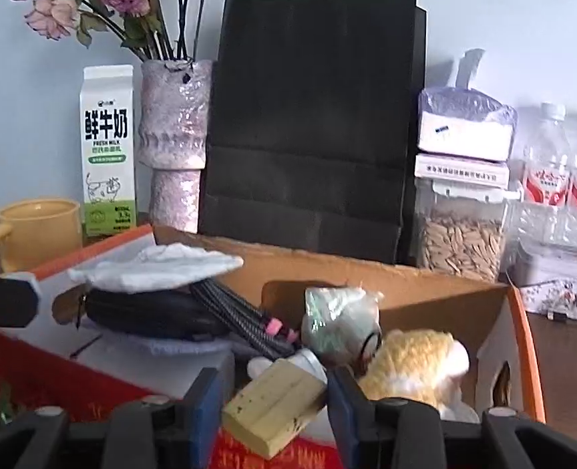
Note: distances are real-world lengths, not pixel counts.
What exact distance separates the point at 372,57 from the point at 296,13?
11.3 cm

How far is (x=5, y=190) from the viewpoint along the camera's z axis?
0.987 meters

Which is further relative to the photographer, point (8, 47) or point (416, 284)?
point (8, 47)

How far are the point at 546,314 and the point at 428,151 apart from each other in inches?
8.57

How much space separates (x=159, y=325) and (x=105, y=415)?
6.8cm

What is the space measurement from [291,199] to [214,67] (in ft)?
0.668

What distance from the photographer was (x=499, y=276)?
54.3 centimetres

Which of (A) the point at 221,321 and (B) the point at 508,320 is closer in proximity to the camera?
(A) the point at 221,321

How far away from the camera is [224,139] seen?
624 mm

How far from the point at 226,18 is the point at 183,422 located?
58.9 cm

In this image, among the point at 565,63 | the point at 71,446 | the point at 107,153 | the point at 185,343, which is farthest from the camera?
the point at 107,153

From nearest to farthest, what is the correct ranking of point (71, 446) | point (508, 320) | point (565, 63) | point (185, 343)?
point (71, 446) < point (185, 343) < point (508, 320) < point (565, 63)

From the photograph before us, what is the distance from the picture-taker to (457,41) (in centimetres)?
58.2

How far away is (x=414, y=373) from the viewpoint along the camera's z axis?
24.8 centimetres

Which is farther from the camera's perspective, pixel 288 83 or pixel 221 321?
pixel 288 83

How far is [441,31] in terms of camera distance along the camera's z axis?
1.926 feet

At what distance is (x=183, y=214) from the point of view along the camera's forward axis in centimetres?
67.7

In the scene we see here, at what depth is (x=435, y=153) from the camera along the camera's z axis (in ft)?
1.650

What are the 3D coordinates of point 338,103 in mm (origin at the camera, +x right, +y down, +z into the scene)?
(58, -150, 556)

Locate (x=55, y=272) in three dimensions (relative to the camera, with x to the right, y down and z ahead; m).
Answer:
(-0.173, 0.026, 0.341)

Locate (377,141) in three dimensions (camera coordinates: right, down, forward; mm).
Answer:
(99, -104, 543)

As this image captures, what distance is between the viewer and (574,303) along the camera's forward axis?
1.549 feet

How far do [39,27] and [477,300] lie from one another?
594mm
